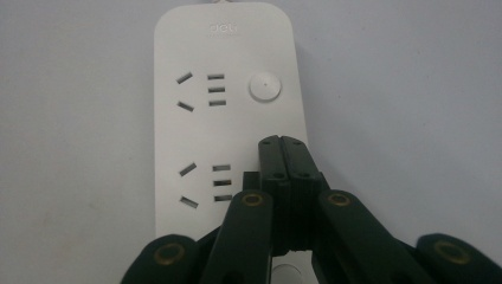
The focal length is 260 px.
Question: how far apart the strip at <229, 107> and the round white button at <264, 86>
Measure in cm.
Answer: around 1.9 cm

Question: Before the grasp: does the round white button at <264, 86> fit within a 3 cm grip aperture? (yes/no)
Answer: yes

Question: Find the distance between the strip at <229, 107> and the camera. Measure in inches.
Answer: around 4.6 in

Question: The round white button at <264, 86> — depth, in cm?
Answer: around 11.8 cm

